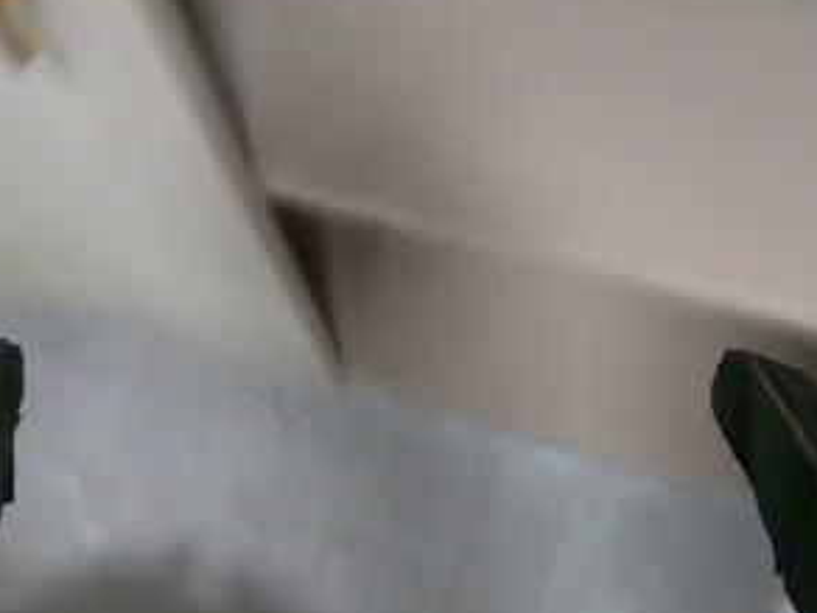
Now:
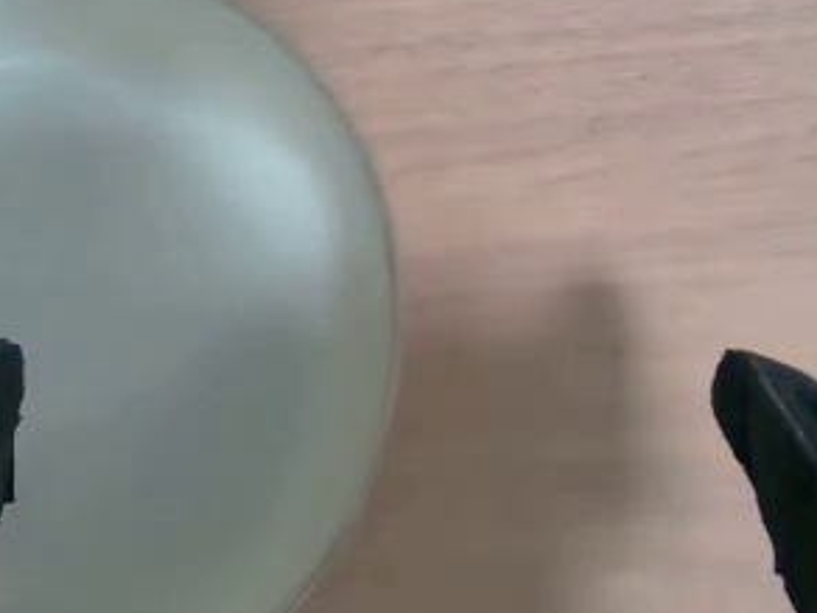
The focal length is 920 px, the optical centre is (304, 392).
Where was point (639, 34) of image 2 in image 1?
out of view
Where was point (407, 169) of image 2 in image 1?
out of view
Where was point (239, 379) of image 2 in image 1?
out of view
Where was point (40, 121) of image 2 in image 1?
out of view
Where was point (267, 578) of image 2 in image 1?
out of view
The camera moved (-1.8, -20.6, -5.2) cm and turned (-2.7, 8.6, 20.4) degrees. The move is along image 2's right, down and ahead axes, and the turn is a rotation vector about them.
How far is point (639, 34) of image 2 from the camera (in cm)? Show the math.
In image 1: out of view, so can't triangulate
Depth ≈ 17.5 cm
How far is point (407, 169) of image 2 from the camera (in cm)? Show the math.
In image 1: out of view, so can't triangulate
Depth ≈ 17.4 cm
